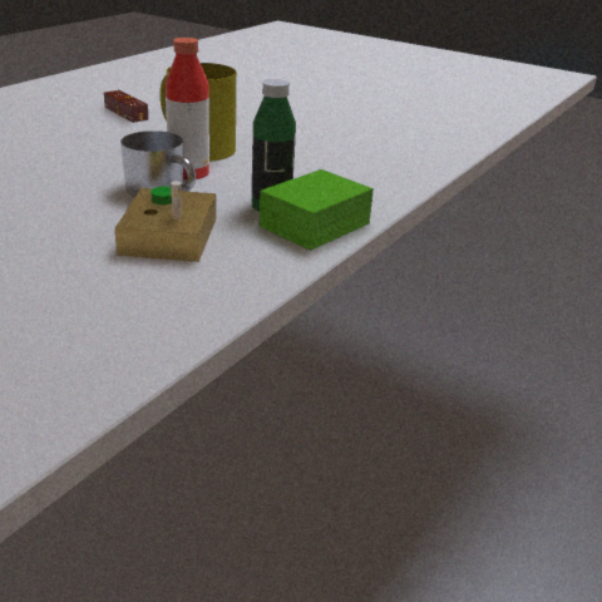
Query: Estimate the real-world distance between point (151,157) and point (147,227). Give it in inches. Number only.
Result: 5.6
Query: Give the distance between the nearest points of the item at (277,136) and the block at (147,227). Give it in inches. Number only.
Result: 2.1
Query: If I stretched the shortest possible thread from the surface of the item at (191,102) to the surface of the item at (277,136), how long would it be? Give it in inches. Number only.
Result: 3.8
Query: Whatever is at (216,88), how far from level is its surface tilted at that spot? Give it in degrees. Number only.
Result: 90
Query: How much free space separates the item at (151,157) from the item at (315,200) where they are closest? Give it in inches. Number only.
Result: 3.7
